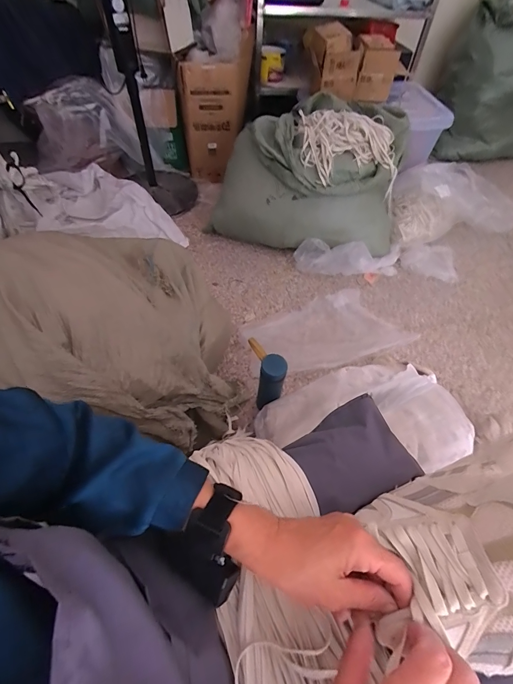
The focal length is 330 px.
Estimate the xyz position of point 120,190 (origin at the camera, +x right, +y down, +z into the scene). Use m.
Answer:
(-0.524, -0.586, 1.288)

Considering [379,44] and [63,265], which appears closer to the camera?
[63,265]

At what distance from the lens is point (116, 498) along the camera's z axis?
0.930 feet

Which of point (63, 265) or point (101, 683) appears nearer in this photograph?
point (101, 683)

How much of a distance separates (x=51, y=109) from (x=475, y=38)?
1.832 metres

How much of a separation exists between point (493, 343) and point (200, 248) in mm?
1088

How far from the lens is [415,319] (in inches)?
45.90

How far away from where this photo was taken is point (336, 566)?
26.0 cm

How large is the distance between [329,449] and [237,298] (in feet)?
2.854

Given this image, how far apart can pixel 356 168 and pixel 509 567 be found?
1099 millimetres

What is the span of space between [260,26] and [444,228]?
96.7 centimetres

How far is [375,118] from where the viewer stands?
3.619 ft

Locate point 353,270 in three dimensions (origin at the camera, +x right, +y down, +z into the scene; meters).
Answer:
(0.354, -0.260, 1.214)

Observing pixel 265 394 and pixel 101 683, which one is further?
pixel 265 394

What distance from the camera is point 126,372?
1.901ft

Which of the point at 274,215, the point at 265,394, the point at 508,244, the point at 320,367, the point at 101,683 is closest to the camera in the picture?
the point at 101,683

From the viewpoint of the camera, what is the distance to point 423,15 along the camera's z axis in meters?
1.271

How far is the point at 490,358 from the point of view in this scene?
3.541 feet

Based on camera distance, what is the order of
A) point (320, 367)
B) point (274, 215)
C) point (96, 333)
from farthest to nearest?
1. point (274, 215)
2. point (320, 367)
3. point (96, 333)

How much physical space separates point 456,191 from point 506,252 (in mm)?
397

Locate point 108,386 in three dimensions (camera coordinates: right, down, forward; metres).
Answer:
(-0.244, 0.073, 0.549)

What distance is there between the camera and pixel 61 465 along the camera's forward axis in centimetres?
26.5

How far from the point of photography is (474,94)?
61.53 inches
